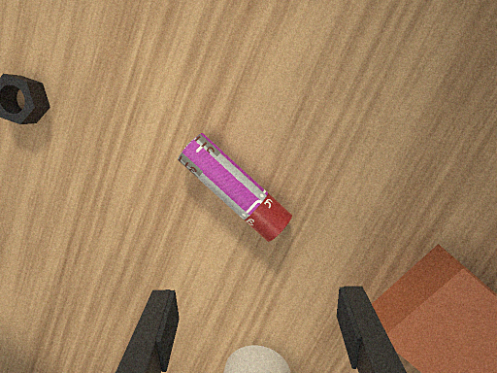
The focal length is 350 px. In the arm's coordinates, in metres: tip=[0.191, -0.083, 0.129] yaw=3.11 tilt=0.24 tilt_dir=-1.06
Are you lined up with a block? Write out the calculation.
Block: at (441, 317)
Going straight down, the gripper lands at: (272, 231)
Error right in the image ~ 0.087 m
Error up in the image ~ -0.041 m
Image right, in the arm's axes = (cos(yaw), sin(yaw)) = (cos(3.11), sin(3.11)) = (-1.000, 0.032)
Image up, in the arm's axes = (-sin(yaw), cos(yaw)) = (-0.032, -1.000)
Move = error right * image right + error up * image up = 0.087 * (-1.000, 0.032) + (-0.041) * (-0.032, -1.000) = (-0.086, 0.044) m
New position = tip + move = (0.191, -0.083) + (-0.086, 0.044) = (0.105, -0.039) m
Length of the move = sqrt((-0.086)**2 + 0.044**2) = 0.097 m
Lined up (within 0.02 m)? 0.097 >= 0.02, so no
